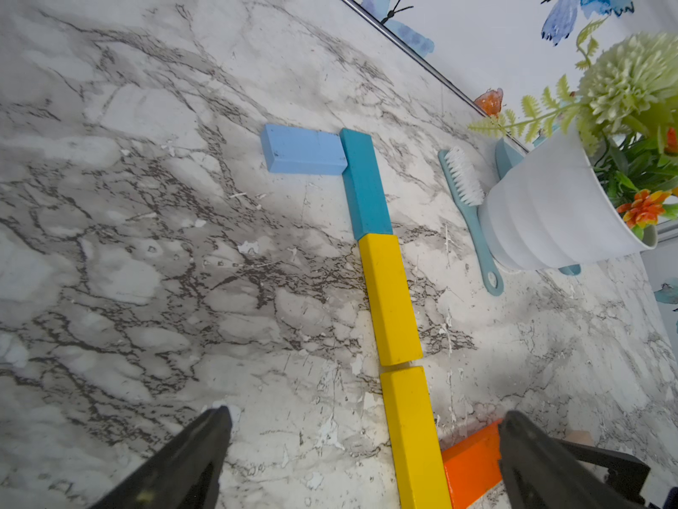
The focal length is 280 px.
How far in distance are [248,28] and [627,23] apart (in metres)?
0.451

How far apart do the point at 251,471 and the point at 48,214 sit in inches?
6.04

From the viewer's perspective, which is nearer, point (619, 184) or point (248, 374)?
point (248, 374)

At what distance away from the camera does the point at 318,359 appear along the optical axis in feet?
0.598

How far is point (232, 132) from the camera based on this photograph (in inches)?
8.18

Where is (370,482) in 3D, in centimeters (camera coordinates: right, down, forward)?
(2.0, 13.0, 17.1)

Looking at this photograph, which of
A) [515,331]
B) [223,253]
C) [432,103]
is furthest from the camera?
[432,103]

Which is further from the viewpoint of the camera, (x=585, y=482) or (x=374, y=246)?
(x=374, y=246)

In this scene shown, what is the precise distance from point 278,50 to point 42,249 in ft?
0.712

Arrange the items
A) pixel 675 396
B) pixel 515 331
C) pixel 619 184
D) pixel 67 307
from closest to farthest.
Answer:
pixel 67 307, pixel 619 184, pixel 515 331, pixel 675 396

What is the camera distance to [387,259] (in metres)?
0.214

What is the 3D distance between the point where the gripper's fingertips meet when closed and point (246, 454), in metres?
0.089

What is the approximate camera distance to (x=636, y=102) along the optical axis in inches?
7.13

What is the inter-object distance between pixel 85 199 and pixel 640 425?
60.6 cm

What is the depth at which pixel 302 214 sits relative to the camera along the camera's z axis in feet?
0.695

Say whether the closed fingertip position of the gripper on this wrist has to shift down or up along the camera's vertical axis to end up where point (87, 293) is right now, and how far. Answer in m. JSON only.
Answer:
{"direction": "up", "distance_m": 0.035}

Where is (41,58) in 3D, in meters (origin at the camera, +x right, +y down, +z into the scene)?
(-0.160, -0.099, 0.169)

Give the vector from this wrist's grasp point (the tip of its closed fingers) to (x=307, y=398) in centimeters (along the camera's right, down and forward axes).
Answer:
(-2.6, 2.9, 7.7)

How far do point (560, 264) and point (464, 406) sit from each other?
6.41 inches

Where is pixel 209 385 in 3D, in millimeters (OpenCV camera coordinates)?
(-66, 64, 153)

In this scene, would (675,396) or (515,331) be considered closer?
(515,331)

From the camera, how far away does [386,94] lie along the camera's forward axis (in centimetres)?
31.1

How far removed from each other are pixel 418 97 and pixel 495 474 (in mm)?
359

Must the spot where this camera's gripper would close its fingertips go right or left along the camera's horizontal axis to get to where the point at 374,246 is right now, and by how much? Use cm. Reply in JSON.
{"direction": "right", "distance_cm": 2.0}

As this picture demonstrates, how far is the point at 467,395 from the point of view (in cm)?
22.8

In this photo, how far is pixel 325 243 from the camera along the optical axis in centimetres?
21.3

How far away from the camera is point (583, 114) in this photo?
0.203 meters
